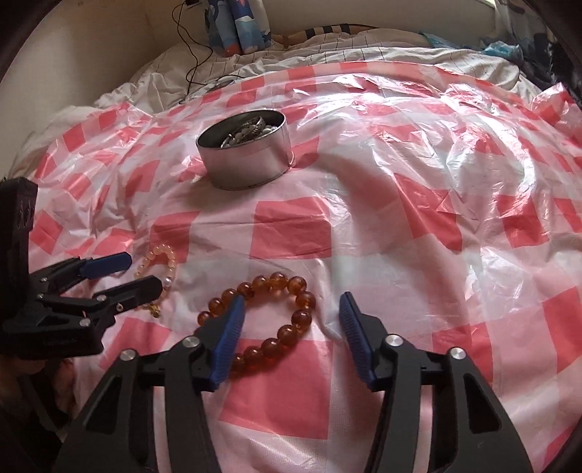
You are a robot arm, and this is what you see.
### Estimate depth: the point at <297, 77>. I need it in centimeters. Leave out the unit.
37.4

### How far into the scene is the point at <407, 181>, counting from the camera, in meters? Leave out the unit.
0.144

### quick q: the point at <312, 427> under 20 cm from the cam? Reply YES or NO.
YES.

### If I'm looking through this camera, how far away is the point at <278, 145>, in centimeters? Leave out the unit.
19.6

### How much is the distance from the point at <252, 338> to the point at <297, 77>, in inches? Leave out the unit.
18.9

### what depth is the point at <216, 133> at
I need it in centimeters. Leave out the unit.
23.2

